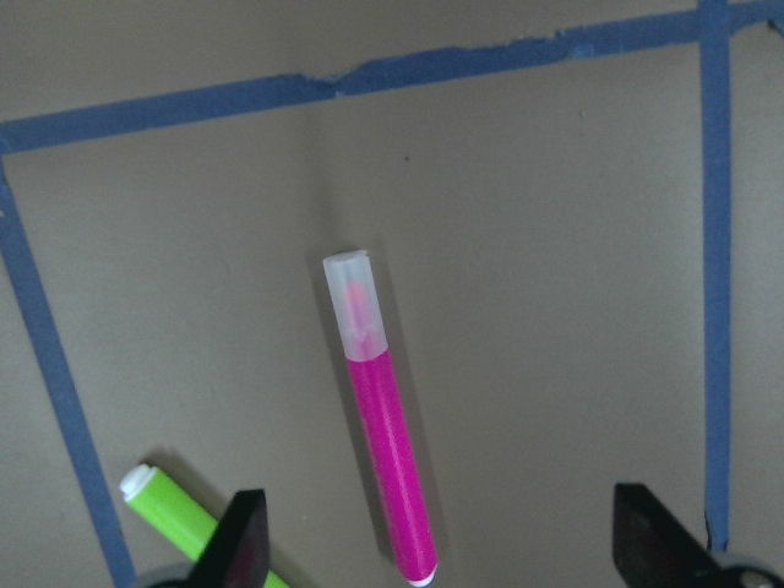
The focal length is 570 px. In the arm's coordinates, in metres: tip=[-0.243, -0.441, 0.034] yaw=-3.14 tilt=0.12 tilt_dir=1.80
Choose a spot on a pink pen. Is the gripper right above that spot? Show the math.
Pink pen: pixel (349, 276)
Spot straight below the gripper: (424, 430)
Offset right in the picture ≈ -0.024 m
Offset up in the picture ≈ 0.058 m
Picture right, in the arm's axes = (cos(yaw), sin(yaw)) = (cos(-3.14), sin(-3.14)) = (-1.000, -0.002)
Picture up, in the arm's axes = (-sin(yaw), cos(yaw)) = (0.002, -1.000)
Move = offset right * picture right + offset up * picture up = -0.024 * (-1.000, -0.002) + 0.058 * (0.002, -1.000) = (0.024, -0.058) m
New position = tip + move = (-0.243, -0.441) + (0.024, -0.058) = (-0.219, -0.499) m
Length of the move = sqrt(0.024^2 + (-0.058)^2) = 0.063 m
Lined up (within 0.02 m)? 0.063 >= 0.02, so no
